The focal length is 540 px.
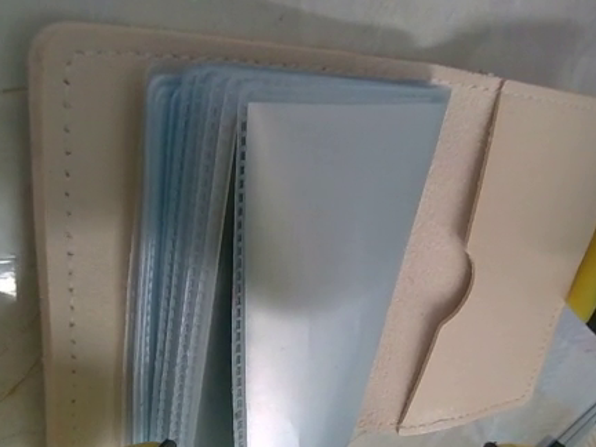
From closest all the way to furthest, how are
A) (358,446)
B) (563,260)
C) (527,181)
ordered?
(527,181), (563,260), (358,446)

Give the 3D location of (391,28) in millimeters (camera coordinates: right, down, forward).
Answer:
(19, -40, 113)

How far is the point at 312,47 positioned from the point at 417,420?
0.112 meters

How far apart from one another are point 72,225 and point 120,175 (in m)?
0.010

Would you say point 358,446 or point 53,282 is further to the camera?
point 358,446

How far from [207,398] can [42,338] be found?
0.105 ft

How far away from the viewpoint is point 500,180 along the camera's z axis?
0.133 m

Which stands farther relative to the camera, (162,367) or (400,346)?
(400,346)

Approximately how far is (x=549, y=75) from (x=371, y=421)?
12.1 centimetres

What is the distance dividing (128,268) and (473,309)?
97 mm

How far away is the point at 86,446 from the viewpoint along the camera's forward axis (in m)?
0.100

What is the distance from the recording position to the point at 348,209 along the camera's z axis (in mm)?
101

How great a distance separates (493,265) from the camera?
14.5 cm

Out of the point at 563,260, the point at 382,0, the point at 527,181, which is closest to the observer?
the point at 382,0

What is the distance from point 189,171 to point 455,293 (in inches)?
3.55

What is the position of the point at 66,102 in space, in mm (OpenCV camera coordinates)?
(-31, -16, 76)

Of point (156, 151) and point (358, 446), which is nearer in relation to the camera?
point (156, 151)

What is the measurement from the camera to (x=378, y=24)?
0.110 metres

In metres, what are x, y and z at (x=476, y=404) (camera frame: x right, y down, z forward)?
(0.058, 0.058, 0.167)

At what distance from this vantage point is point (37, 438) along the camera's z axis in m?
0.093

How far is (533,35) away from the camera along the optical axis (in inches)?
6.02

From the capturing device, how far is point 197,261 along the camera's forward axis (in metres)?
0.089

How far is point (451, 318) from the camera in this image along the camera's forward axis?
14.5 centimetres
